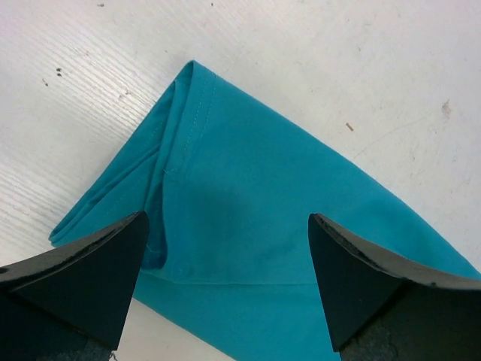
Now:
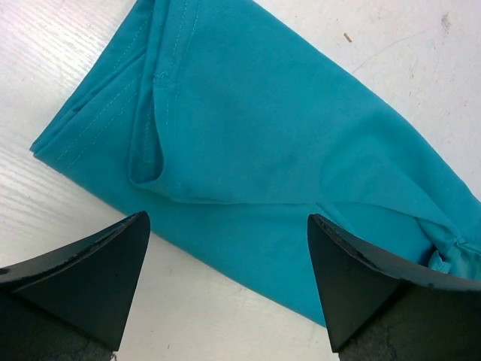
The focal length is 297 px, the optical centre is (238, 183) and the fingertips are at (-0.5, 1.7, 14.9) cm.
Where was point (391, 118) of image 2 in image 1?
[390, 202]
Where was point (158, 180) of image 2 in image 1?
[163, 267]
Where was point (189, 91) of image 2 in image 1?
[196, 184]
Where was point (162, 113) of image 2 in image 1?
[170, 204]
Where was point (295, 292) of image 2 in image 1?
out of view
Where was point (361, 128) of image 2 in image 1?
[360, 211]
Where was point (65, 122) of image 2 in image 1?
[82, 214]
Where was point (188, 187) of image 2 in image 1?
[190, 271]
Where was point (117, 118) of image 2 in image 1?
[129, 208]
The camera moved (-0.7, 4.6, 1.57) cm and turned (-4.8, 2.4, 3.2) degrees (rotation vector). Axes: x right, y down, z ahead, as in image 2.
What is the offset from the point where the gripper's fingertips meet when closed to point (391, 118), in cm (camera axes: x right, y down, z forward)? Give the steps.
Match in image 1: (390, 202)
Lens distortion: small
Without the rotation = (390, 202) rotated by (4.8, -2.4, -3.2) degrees = (375, 169)
Disparity in y = 169 − 118 = 51 px
Pixels from centre = 169 − 183 = -14 px
Depth = (focal length × move down − pixels from centre × move ahead) ÷ disparity = (297 × 4.6 − (-14) × 1.57) ÷ 51 = (1366.2 − (-21.98)) ÷ 51 = 1388.18 ÷ 51 = 27.2 cm
Right of the camera ≈ 14.1 cm
Down from the camera ≈ -6.1 cm
From the fingertips = (right, down, depth) − fingertips = (14.1, -6.1, 27.2) − (-0.5, 1.7, 14.9) = (14.6, -7.8, 12.3) cm
Between the fingers? no
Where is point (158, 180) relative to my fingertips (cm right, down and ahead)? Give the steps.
Match in image 1: (163, 267)
Lens distortion: small
Without the rotation = (163, 267) rotated by (4.8, -2.4, -3.2) degrees = (155, 246)
Disparity in y = 246 − 180 = 66 px
Pixels from centre = 246 − 183 = 63 px
Depth = (focal length × move down − pixels from centre × move ahead) ÷ disparity = (297 × 4.6 − 63 × 1.57) ÷ 66 = (1366.2 − 98.91) ÷ 66 = 1267.29 ÷ 66 = 19.2 cm
Right of the camera = (x − centre x) × depth ÷ focal length = (158 − 238) × 19.2 ÷ 297 = -5.2 cm
Down from the camera = (y − centre y) × depth ÷ focal length = (180 − 183) × 19.2 ÷ 297 = -0.2 cm
From the fingertips = (right, down, depth) − fingertips = (-5.2, -0.2, 19.2) − (-0.5, 1.7, 14.9) = (-4.7, -1.9, 4.3) cm
Between the fingers? no
